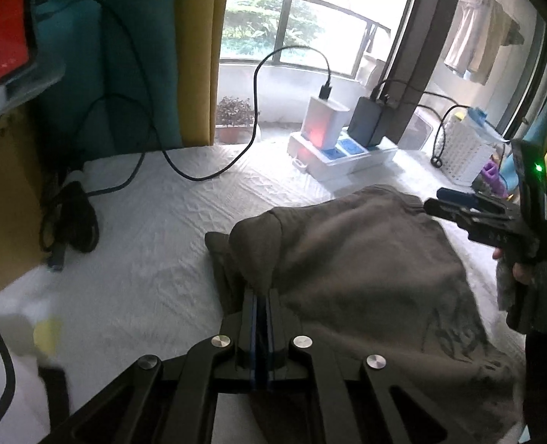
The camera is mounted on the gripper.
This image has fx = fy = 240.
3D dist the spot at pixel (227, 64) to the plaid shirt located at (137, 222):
plaid shirt not found
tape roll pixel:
tape roll not visible
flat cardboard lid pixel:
not found
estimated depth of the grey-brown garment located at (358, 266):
6.7 inches
